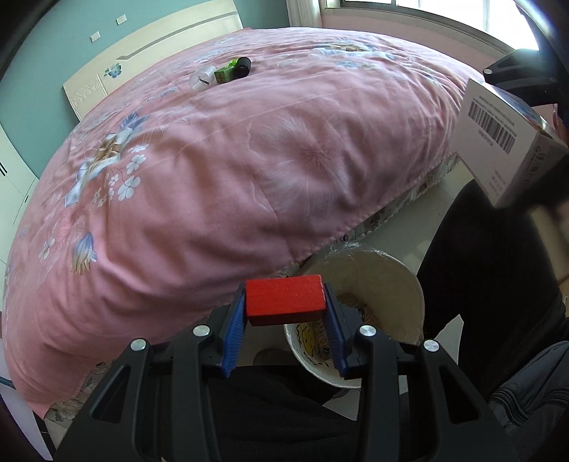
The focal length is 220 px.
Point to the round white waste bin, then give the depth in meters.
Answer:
[384, 284], 0.432 meters

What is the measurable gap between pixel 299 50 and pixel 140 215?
515 mm

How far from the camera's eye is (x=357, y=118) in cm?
21.9

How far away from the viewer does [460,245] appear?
10.58 inches

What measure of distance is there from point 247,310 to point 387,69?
0.44m

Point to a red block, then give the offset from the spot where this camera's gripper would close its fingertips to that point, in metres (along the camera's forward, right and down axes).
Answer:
(285, 300), offset (-0.028, 0.000, -0.003)

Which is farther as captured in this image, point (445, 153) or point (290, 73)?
point (445, 153)

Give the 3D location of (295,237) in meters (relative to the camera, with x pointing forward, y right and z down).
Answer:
(0.246, 0.010, 0.001)

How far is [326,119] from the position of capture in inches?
8.34

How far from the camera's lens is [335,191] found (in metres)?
0.23

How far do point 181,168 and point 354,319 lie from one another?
0.20 meters

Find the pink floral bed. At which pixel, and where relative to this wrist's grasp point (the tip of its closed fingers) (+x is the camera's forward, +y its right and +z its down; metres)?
[213, 171], offset (0.061, -0.069, -0.096)

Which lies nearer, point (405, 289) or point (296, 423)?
point (296, 423)

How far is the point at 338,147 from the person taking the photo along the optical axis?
21.9 centimetres

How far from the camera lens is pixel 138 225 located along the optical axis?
175 millimetres

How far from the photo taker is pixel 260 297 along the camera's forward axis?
0.342ft

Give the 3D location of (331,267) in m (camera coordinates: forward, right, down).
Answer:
(0.403, 0.085, 0.058)

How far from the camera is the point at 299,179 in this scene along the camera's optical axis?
0.21m

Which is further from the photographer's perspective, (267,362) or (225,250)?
(267,362)

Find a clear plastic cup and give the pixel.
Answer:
(201,79)

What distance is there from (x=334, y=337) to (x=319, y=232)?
188 millimetres
